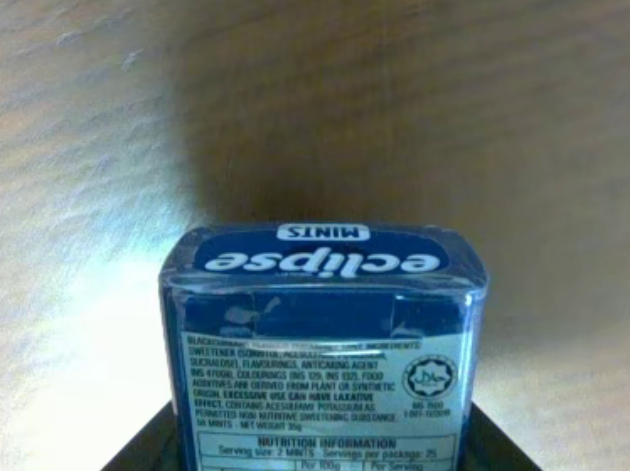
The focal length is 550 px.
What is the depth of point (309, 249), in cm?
7.0
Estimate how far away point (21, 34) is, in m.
0.08
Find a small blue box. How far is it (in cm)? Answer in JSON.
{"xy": [320, 312], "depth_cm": 6.3}
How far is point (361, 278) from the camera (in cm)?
6.4
